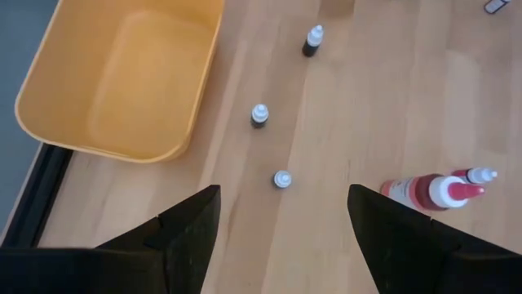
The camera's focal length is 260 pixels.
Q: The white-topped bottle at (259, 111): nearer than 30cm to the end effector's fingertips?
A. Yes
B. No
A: A
